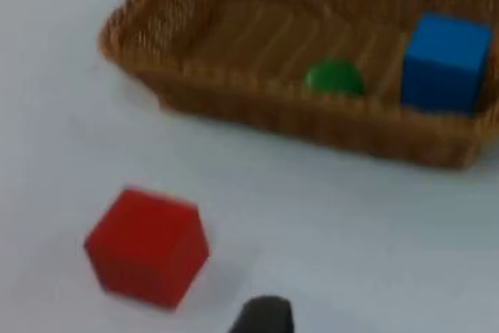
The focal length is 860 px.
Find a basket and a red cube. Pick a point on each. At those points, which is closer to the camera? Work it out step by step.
Basket: pixel (303, 112), depth ≈ 55.4 cm
Red cube: pixel (147, 244), depth ≈ 47.4 cm
Depths: 47.4 < 55.4
Answer: red cube
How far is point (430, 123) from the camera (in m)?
0.514
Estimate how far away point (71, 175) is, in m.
0.587
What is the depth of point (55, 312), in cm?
50.4
